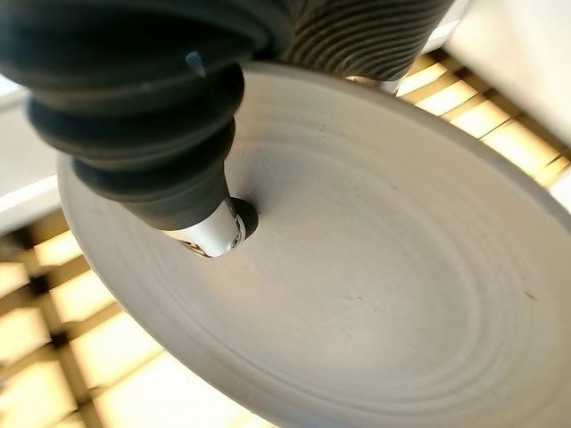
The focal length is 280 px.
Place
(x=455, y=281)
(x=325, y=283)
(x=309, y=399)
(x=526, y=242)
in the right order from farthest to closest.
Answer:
1. (x=309, y=399)
2. (x=325, y=283)
3. (x=455, y=281)
4. (x=526, y=242)

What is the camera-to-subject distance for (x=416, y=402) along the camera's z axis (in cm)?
14.8

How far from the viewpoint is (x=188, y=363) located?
0.210 m

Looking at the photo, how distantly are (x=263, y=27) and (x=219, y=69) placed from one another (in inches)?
0.47

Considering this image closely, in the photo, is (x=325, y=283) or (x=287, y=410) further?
(x=287, y=410)

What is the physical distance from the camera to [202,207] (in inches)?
3.29

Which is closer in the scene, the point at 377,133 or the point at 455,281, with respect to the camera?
the point at 377,133

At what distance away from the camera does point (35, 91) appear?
48 mm

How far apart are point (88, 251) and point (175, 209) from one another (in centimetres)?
12.2

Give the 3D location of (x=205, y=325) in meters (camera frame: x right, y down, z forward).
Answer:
(-0.047, 0.070, 0.201)

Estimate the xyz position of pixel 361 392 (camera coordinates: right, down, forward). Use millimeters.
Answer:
(53, 98, 169)

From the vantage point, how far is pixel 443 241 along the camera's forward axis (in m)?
0.084

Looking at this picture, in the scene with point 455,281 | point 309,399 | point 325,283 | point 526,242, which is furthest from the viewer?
point 309,399

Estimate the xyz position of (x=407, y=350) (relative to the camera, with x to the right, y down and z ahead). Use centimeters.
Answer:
(6.3, 5.8, 13.3)

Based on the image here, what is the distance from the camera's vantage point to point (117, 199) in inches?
2.74

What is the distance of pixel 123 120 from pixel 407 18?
0.119 meters

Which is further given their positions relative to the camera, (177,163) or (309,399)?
(309,399)

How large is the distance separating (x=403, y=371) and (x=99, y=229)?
17.3cm

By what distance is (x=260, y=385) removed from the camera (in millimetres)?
208

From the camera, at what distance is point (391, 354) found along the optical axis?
141 mm

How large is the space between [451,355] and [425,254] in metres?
0.055

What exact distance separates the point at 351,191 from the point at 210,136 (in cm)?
4.8

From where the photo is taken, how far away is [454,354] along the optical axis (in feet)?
0.377
